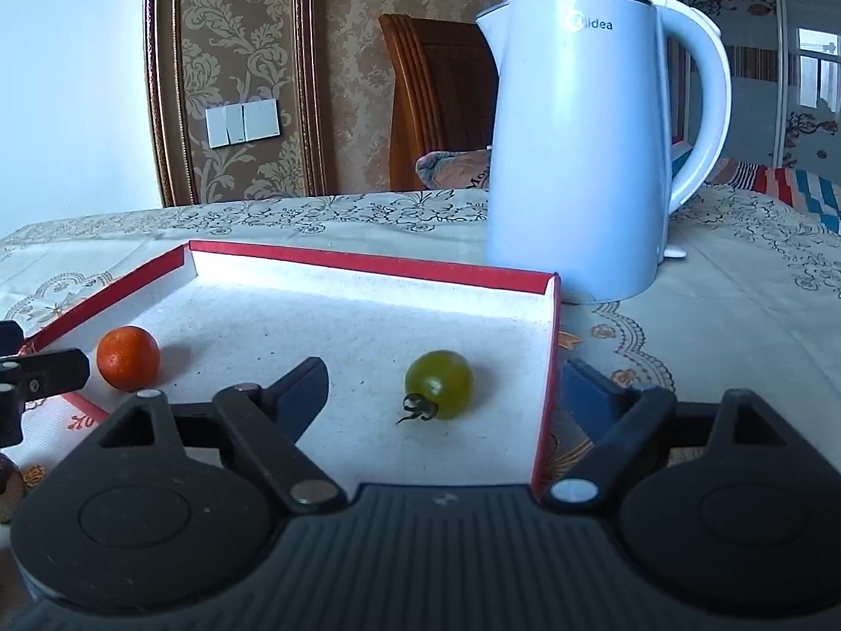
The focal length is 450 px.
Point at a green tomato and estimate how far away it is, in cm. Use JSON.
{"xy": [438, 384], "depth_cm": 19.5}
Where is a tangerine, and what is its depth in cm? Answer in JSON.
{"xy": [128, 357], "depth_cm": 20.6}
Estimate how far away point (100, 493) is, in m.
0.043
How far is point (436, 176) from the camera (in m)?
1.088
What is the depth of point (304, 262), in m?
0.324
